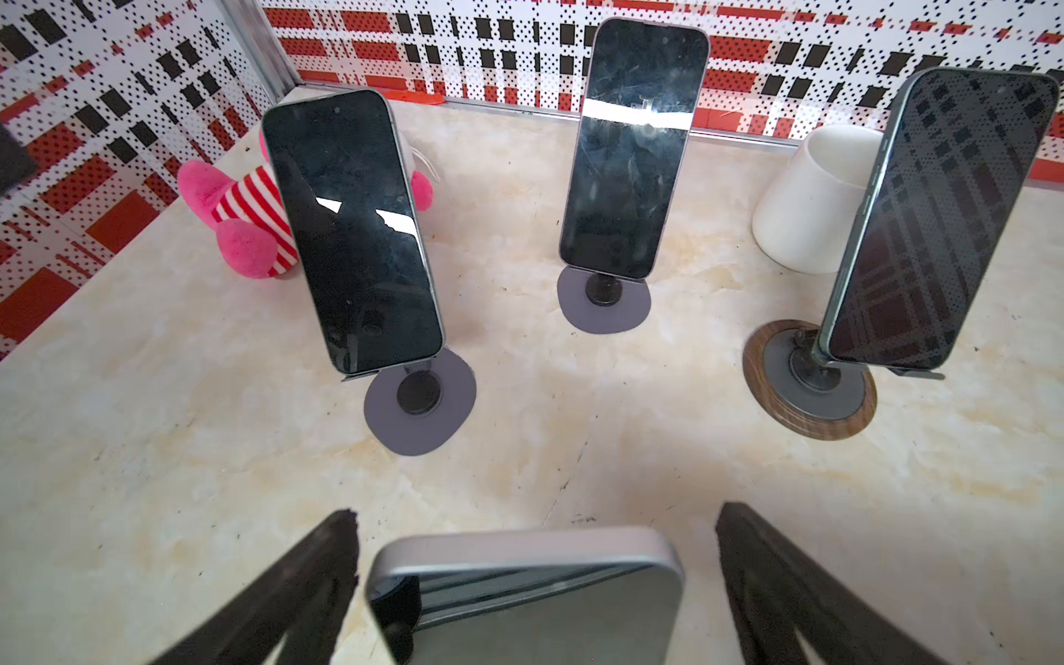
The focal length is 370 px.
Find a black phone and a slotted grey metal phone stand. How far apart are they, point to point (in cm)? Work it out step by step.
Black phone: at (970, 118), depth ~ 18.5 cm
Slotted grey metal phone stand: at (423, 395), depth ~ 28.9 cm
Gap in the image plane ~ 33.8 cm
Depth gap = 28.9 - 18.5 = 10.4 cm
Distance = sqrt(gap in the image plane**2 + depth gap**2) = sqrt(33.8**2 + 10.4**2) = 35.4 cm
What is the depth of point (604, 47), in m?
0.232
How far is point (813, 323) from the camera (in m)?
0.314
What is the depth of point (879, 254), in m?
0.212
